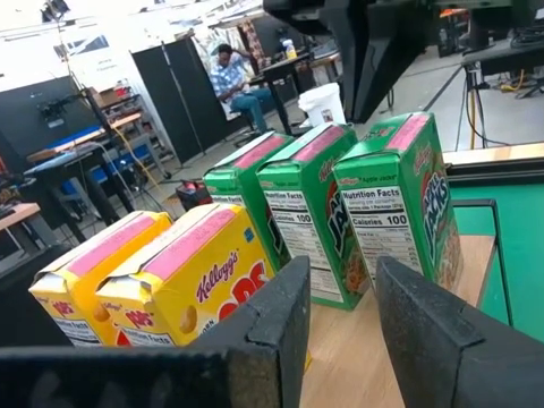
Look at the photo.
Question: Estimate, in the real 3D scene, the distance from the point at (290, 350) to the point at (150, 73).
Answer: 5475 mm

Question: Estimate, in the real 3D scene, the distance from the point at (130, 248) to the point at (33, 50).
Answer: 5597 mm

Question: what is distance of the point at (380, 54) to the camera
Answer: 233 mm

Question: What's the z-distance of the point at (130, 248) from the camera?
Answer: 216 mm

Question: Give the range difference of the point at (15, 212) relative to the point at (409, 323).
Answer: 2304 mm

